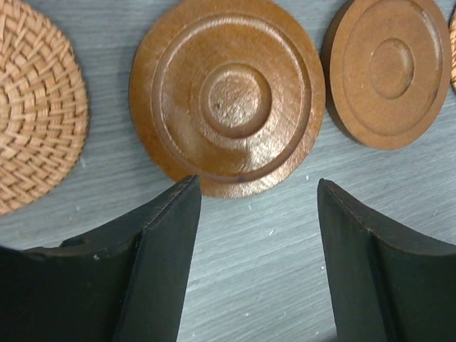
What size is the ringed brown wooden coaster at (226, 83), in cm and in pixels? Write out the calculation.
Physical span ≈ 10.7 cm
Edges: (156, 22), (298, 164)
Apparent span = √((298 - 156)² + (164 - 22)²) = 201 px
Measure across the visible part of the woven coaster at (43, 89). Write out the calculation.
Physical span ≈ 7.8 cm
Edges: (44, 16), (44, 194)
Apparent span = 194 - 16 = 178 px
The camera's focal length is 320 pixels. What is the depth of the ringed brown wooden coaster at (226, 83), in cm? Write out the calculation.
Depth = focal length · physical span / apparent span = 320 · 10.7 / 201 = 17.0 cm
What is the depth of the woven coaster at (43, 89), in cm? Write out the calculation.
Depth = focal length · physical span / apparent span = 320 · 7.8 / 178 = 14.0 cm
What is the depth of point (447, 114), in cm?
25.7
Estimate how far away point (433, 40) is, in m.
0.224
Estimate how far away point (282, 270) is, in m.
0.214
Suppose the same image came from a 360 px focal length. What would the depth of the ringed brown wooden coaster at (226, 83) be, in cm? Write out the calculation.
Depth = focal length · physical span / apparent span = 360 · 10.7 / 201 = 19.2 cm
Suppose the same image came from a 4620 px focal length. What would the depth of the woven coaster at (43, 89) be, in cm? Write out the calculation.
Depth = focal length · physical span / apparent span = 4620 · 7.8 / 178 = 202.4 cm
